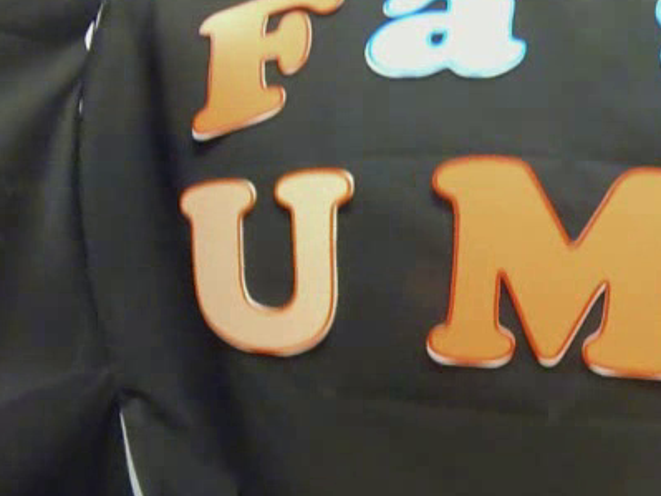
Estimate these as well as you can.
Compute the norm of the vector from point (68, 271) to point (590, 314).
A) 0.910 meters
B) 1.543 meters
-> A)
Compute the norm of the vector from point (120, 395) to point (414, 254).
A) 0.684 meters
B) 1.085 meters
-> A)
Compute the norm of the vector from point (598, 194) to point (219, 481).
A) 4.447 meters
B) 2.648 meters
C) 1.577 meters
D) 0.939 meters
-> D)
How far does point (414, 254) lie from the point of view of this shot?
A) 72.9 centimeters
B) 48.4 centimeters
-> A)
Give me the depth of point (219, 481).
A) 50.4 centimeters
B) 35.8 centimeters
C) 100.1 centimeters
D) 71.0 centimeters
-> C)
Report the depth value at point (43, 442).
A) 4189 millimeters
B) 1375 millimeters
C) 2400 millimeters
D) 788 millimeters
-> D)
